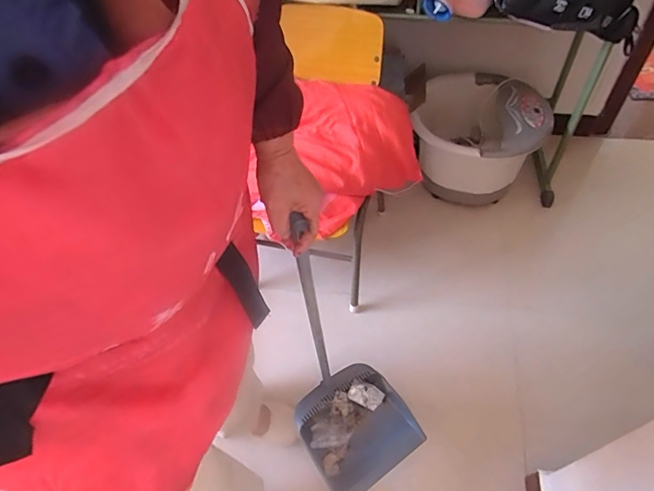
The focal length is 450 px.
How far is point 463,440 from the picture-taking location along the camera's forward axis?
105.1cm

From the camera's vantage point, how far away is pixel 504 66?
4.997 ft

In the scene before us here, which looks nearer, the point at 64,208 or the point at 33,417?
the point at 64,208

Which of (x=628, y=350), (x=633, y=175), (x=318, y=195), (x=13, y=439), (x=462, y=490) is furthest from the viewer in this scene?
(x=633, y=175)

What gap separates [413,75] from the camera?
4.517 ft

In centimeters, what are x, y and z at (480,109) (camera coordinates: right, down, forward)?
(49.7, -43.2, 140.0)

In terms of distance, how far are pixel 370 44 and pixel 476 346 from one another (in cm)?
83.0

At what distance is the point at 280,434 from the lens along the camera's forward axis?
3.532 feet

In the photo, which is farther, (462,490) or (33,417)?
(462,490)

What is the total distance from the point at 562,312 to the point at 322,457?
1108 mm

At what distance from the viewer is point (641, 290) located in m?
1.426

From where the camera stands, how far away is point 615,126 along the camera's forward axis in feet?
5.676

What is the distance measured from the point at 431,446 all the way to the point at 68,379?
0.908 meters

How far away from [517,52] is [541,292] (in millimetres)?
873

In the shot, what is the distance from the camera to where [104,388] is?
0.417 m

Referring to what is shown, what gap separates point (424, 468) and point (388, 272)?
1.908 ft

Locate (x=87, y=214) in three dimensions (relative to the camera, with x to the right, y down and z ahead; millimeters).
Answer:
(-87, -11, 173)

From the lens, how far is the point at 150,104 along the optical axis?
185 mm

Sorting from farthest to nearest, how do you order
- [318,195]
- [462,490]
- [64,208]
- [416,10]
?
[416,10] → [462,490] → [318,195] → [64,208]

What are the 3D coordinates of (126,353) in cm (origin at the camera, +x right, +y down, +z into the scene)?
(-17.0, 9.4, 40.0)

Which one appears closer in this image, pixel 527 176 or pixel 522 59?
pixel 522 59

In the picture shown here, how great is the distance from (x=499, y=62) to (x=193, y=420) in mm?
1487

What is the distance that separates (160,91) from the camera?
0.186 m
